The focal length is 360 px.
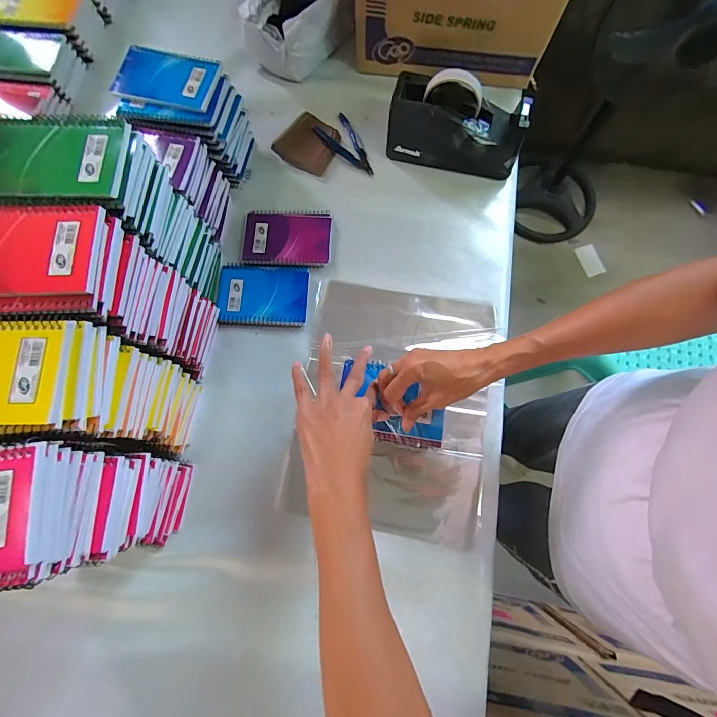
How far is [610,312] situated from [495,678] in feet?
2.041

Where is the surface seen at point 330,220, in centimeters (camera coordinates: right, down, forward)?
(-4.5, -21.9, 56.9)

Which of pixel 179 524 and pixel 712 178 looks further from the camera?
pixel 712 178

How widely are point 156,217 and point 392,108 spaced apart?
14.19 inches

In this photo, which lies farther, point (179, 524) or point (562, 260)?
point (562, 260)

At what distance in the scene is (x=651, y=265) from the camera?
151.0 centimetres

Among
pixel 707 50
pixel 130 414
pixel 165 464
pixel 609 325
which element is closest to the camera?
pixel 609 325

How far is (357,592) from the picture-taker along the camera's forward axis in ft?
0.826

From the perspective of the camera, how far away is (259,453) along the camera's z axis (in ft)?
1.575

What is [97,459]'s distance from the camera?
31.2 centimetres

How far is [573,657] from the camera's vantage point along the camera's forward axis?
746 millimetres

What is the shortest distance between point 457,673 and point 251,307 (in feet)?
1.741

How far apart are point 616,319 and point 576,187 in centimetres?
157.5

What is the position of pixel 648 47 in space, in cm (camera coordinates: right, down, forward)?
(70.2, -75.1, 86.7)

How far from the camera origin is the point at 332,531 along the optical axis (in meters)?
0.280

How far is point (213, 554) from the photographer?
44.4 centimetres

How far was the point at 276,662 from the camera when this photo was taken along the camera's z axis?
42.4 cm

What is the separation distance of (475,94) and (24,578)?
2.290 ft

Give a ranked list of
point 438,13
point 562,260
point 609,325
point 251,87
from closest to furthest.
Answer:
point 609,325, point 438,13, point 251,87, point 562,260

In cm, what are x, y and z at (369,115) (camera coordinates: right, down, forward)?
(1.9, -41.9, 62.0)

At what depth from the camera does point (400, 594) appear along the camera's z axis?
43.0 centimetres

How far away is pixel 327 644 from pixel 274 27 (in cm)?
78.7

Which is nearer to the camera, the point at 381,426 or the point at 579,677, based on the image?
the point at 381,426
